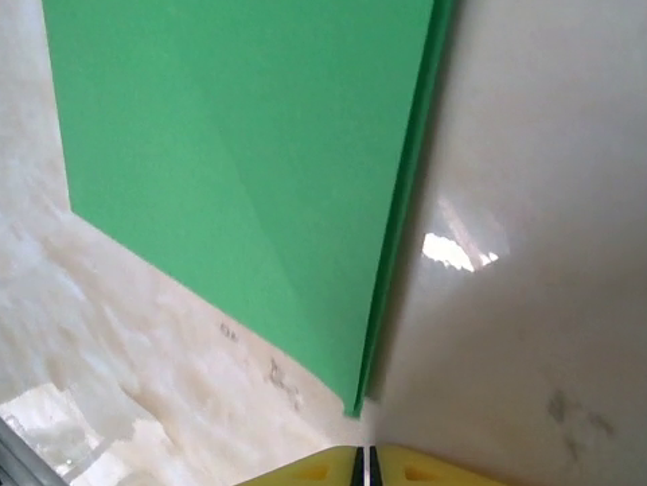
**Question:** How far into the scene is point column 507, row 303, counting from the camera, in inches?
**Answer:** That's 2.6 in.

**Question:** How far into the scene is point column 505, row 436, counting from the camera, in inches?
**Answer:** That's 2.9 in.

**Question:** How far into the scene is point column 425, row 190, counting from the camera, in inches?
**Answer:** That's 2.7 in.

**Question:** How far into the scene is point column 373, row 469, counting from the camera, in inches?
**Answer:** That's 3.3 in.

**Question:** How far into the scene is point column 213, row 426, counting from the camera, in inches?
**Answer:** That's 5.0 in.

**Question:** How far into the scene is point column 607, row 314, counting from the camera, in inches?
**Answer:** That's 2.3 in.

